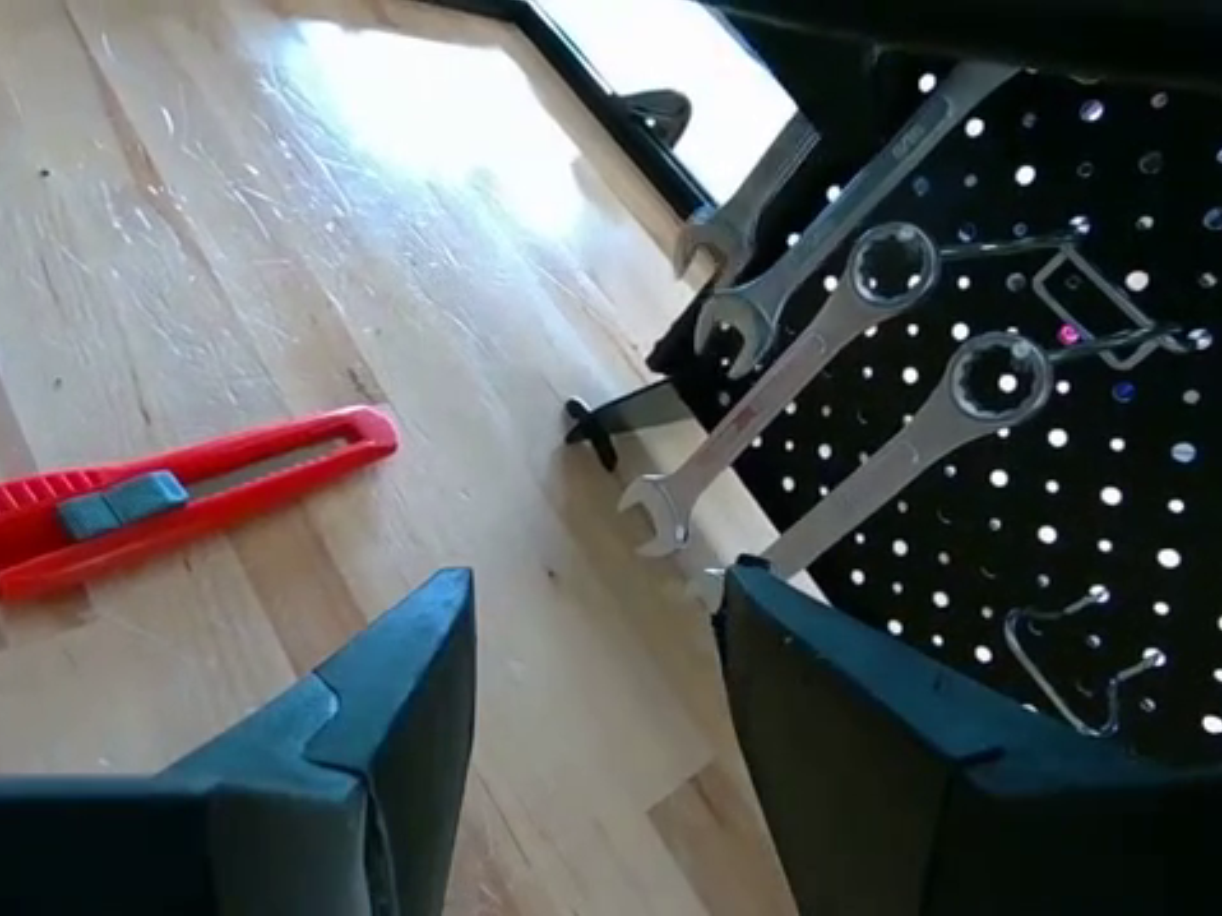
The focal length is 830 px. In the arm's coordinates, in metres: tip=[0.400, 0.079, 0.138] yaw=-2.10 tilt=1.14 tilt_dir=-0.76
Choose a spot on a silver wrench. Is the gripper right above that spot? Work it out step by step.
Silver wrench: pixel (863, 304)
Where the gripper would land: (300, 884)
Error right in the picture: about 0.086 m
Error up in the picture: about 0.114 m
Picture right, in the arm's axes = (cos(yaw), sin(yaw)) = (cos(-2.10), sin(-2.10)) = (-0.505, -0.863)
Picture up, in the arm's axes = (-sin(yaw), cos(yaw)) = (0.863, -0.505)
Move = error right * picture right + error up * picture up = 0.086 * (-0.505, -0.863) + 0.114 * (0.863, -0.505) = (0.055, -0.132) m
Target = tip + move = (0.400, 0.079) + (0.055, -0.132) = (0.455, -0.053) m
Distance to move = sqrt(0.055^2 + (-0.132)^2) = 0.143 m
Lined up (within 0.02 m)? 0.143 >= 0.02, so no
